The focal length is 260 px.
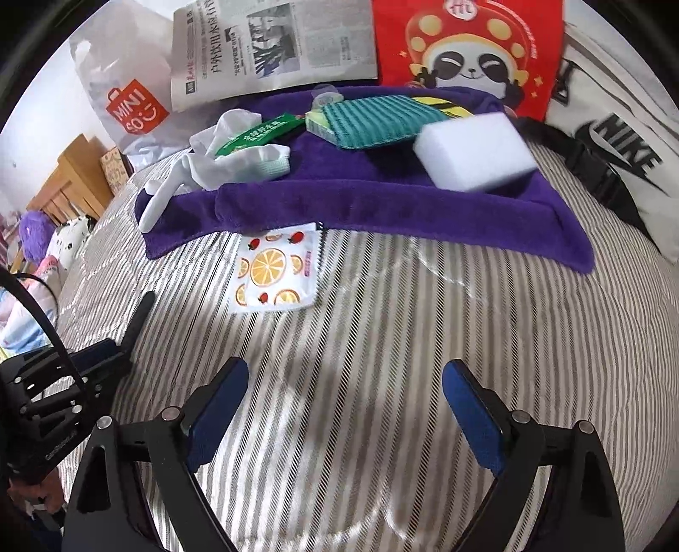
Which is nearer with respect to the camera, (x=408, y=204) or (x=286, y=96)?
(x=408, y=204)

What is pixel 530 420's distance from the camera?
0.200 feet

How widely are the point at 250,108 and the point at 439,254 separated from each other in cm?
30.9

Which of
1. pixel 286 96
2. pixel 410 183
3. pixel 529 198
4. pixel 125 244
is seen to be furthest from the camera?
pixel 286 96

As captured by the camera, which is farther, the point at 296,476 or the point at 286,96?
the point at 286,96

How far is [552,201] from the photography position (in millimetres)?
125

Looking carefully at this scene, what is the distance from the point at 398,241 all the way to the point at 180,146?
383 millimetres

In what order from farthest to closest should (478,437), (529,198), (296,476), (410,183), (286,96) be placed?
1. (286,96)
2. (410,183)
3. (529,198)
4. (296,476)
5. (478,437)

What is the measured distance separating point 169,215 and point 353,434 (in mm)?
215

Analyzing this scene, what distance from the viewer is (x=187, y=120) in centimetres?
27.3

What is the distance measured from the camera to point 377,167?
0.204 meters

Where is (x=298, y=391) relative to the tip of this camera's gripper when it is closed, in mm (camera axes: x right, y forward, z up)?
(-25, 0, -18)

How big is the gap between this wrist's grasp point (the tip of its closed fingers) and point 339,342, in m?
0.015

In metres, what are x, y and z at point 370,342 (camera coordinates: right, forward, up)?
(0.014, 0.139, -0.029)

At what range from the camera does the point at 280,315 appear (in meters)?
0.154

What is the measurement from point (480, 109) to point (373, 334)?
282mm

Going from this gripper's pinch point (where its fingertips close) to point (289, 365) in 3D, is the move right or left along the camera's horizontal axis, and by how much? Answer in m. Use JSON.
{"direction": "left", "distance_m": 0.032}

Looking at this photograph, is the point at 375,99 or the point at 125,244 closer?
the point at 375,99

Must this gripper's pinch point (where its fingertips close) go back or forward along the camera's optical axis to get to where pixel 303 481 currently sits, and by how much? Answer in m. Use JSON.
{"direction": "back", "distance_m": 0.025}

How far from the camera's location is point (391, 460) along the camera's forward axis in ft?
0.348

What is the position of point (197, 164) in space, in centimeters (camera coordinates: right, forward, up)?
(-11.4, 16.2, 9.6)

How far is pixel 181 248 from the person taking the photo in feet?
0.649

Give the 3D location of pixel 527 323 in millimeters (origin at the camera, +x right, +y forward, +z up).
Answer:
(110, 129, -21)

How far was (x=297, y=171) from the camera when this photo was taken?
0.214 m

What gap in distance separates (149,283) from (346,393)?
0.193m

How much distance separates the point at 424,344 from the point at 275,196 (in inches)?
5.06

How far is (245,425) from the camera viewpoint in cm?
12.2
